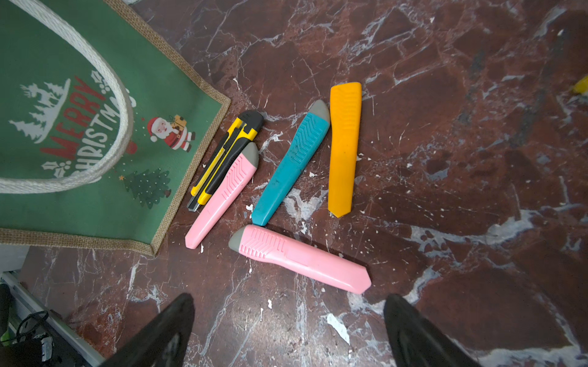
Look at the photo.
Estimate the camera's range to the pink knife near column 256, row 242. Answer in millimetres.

234

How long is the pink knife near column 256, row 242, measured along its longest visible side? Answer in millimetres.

154

